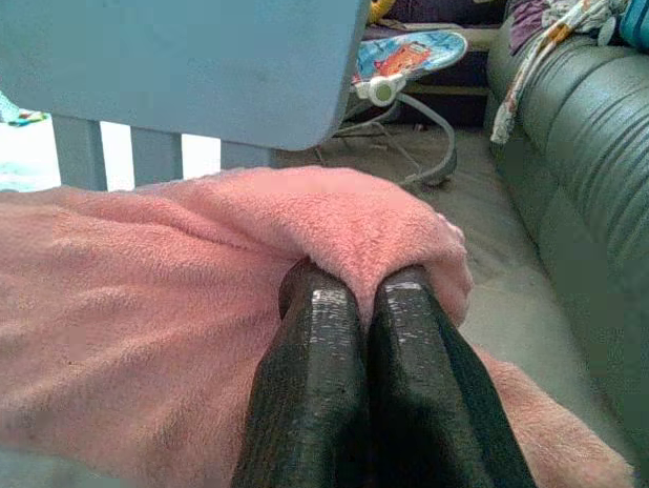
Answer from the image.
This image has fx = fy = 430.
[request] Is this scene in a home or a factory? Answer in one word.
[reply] Home
[request] Let me know the depth of the spot at (142,306).
[reply] 10.6 centimeters.
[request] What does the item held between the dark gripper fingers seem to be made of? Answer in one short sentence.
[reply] It seems to be made of soft, fuzzy fabric.
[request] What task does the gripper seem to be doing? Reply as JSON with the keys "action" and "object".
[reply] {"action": "gripping", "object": "pink cloth"}
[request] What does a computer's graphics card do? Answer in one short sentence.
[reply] It produces the images that are shown on the screen.
[request] Now find how far the spot at (142,306) is from the point at (189,346).
[reply] 1.7 centimeters.
[request] Of the two, the point at (127,19) and the point at (406,49), which one is farther back?
[reply] The point at (406,49).
